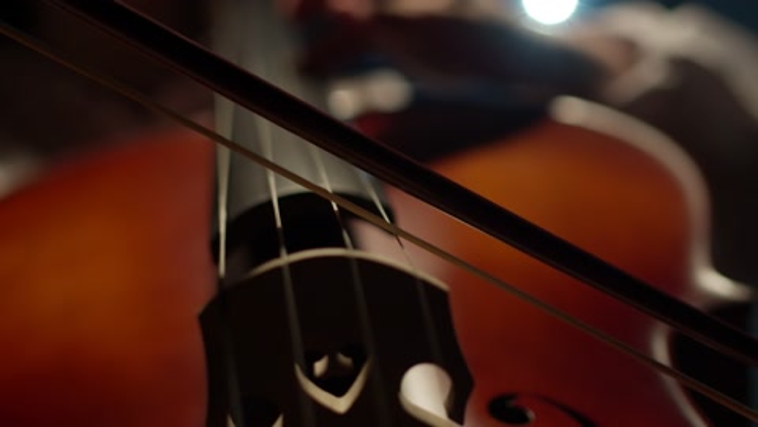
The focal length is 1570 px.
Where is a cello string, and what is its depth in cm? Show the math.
Pixel: (416, 274)
Opposite edges: (368, 176), (438, 388)
Size in pixels = √((438 - 368)² + (388 - 176)²) = 223 px
Physical size ≈ 7.0 cm
Depth = focal length × physical size / size in pixels = 1570 × 7.0 / 223 = 49.3 cm
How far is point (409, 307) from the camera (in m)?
0.504
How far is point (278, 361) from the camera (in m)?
0.476
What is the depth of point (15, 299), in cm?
54.8
